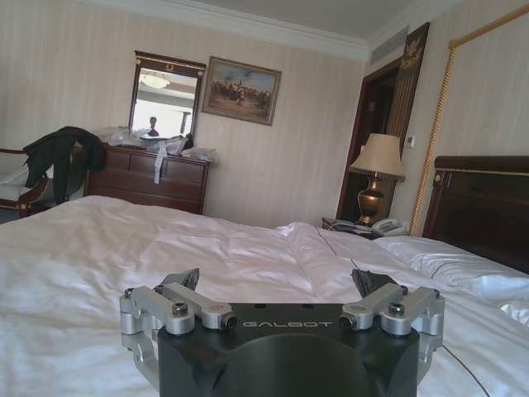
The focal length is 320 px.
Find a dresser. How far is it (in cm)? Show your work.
Pixel: (126, 178)
Endpoints: (103, 170), (205, 188)
Size in the image = √((205 − 103)² + (188 − 170)²) = 104 px
Actual size ≈ 101.1 cm
Depth = focal length × actual size / size in the image = 320 × 101.1 / 104 = 311.1 cm
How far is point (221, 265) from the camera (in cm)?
107.1
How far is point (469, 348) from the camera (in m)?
0.64
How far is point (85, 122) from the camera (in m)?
3.52
